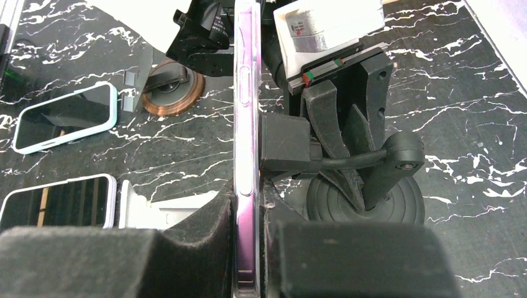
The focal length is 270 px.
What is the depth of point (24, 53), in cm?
46.7
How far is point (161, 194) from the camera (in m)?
0.32
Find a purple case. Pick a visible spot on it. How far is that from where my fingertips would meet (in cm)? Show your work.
Where the fingertips would meet: at (249, 183), depth ≈ 14.9 cm
Purple case: at (247, 43), depth ≈ 12.3 cm
Ahead = object depth − fingertip depth = 12.3 − 14.9 = -2.6 cm
Right of the fingertips ≈ 0.0 cm
Down from the fingertips ≈ -6.7 cm
Total distance = √(ahead² + right² + down²) = √((-2.6)² + 0.0² + (-6.7)²) = 7.2 cm
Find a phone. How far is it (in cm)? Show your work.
Location: (77, 115)
Edges: (15, 134), (117, 102)
Apparent span = √((117 − 15)² + (134 − 102)²) = 107 px
True span ≈ 15.8 cm
Depth = focal length × true span / apparent span = 270 × 15.8 / 107 = 39.9 cm
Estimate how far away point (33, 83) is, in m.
0.43
